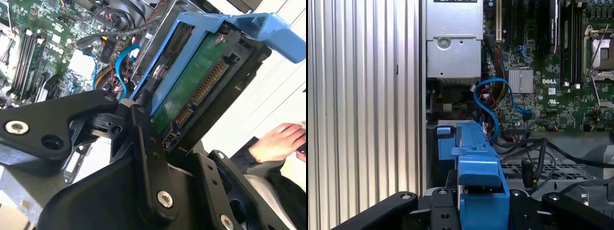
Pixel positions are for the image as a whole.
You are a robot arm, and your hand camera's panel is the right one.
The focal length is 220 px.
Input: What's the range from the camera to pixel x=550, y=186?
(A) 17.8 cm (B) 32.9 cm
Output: (B) 32.9 cm
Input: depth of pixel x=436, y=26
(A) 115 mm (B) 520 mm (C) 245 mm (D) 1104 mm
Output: (C) 245 mm
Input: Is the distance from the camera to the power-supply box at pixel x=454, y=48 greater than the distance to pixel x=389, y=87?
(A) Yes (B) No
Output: (B) No
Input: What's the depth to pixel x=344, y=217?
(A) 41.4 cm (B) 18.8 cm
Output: (A) 41.4 cm
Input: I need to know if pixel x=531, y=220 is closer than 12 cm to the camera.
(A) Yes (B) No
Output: (A) Yes
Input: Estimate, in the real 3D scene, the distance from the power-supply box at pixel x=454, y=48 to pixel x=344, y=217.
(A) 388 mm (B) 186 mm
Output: (A) 388 mm
